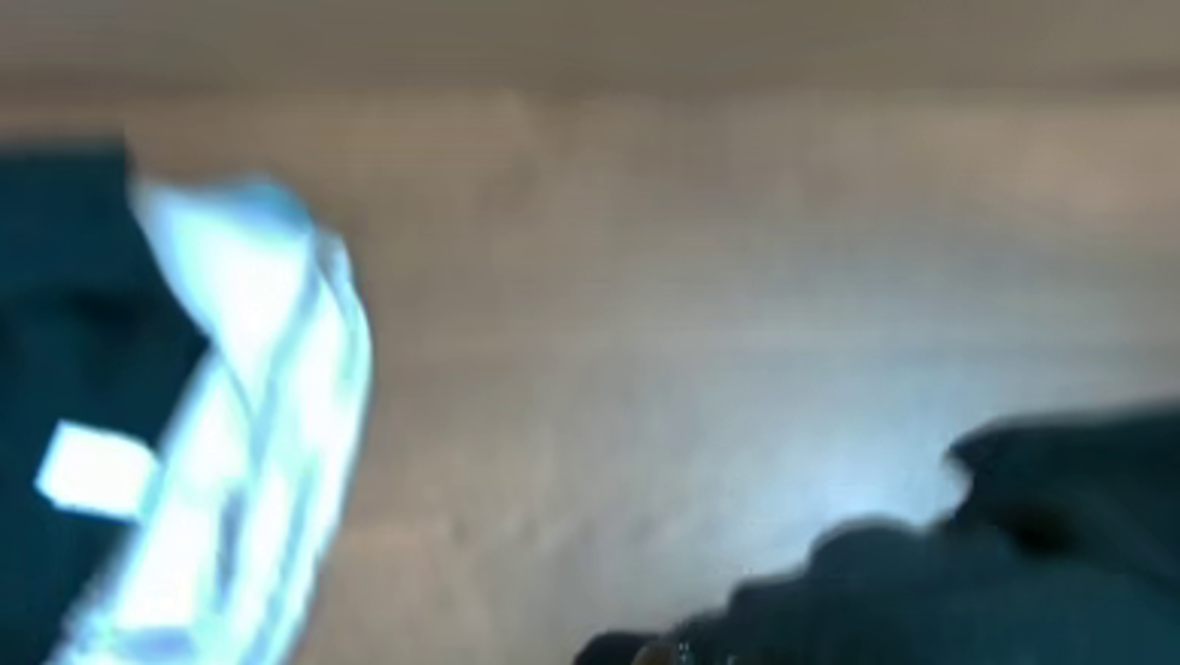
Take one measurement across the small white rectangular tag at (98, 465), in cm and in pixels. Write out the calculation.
True size ≈ 3.1 cm
Edge pixels: (87, 511), (107, 432)
Size in pixels = √((107 - 87)² + (511 - 432)²) = 81 px
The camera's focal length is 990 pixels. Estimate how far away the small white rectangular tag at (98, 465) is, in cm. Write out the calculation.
Depth = focal length × true size / size in pixels = 990 × 3.1 / 81 = 37.9 cm
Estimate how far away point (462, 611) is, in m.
0.484
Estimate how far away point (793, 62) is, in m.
0.554
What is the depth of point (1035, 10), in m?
0.512
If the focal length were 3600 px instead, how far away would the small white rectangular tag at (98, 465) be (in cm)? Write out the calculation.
Depth = focal length × true size / size in pixels = 3600 × 3.1 / 81 = 137.8 cm
